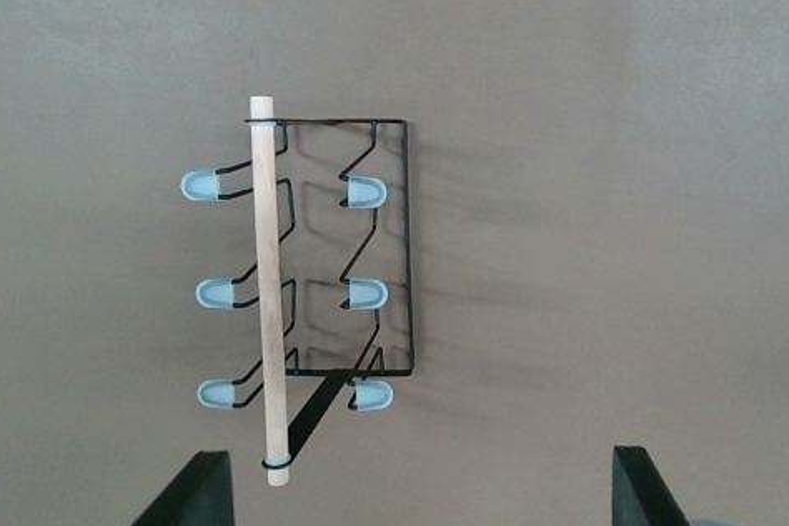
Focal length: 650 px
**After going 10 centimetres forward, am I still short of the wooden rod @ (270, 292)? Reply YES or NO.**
YES.

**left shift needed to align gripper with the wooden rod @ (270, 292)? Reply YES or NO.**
YES.

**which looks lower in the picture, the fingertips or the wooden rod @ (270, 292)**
The fingertips.

